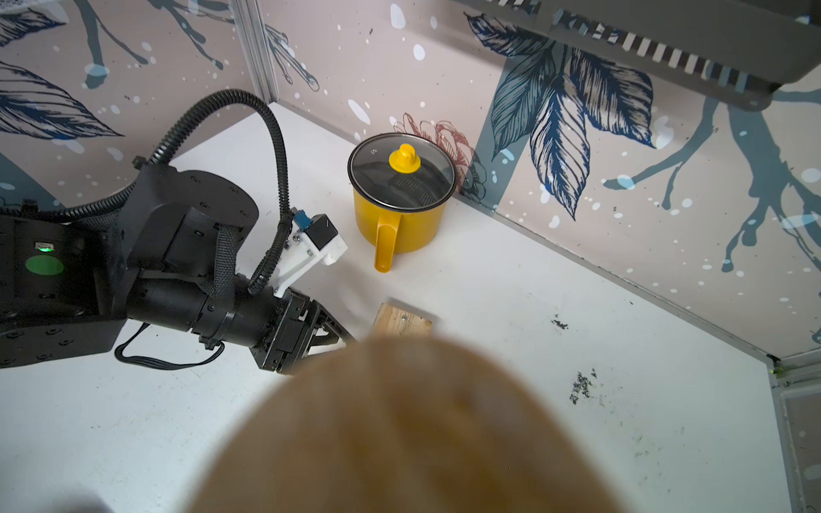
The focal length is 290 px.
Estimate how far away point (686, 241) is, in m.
0.481
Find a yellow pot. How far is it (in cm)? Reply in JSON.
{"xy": [400, 169], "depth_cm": 43.8}
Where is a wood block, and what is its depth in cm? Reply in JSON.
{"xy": [394, 321], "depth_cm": 41.0}
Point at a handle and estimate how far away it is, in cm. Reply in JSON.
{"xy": [389, 218], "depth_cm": 40.8}
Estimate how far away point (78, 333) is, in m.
0.178
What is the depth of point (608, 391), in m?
0.435
